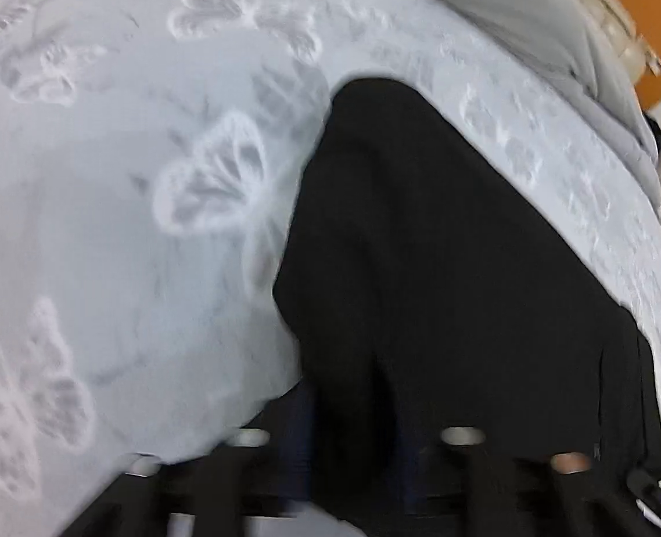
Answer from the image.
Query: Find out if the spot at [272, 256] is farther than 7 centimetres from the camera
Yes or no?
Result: Yes.
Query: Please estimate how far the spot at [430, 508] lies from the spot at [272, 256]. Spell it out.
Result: Thirteen centimetres.
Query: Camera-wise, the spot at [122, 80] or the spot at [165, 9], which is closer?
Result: The spot at [122, 80].
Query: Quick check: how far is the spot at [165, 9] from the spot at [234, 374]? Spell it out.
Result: Twenty-nine centimetres.
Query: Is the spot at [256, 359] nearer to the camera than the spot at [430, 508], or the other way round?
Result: The spot at [430, 508].
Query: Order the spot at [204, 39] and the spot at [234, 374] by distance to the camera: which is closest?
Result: The spot at [234, 374].
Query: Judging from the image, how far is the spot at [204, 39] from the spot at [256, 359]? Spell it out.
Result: Twenty-three centimetres.
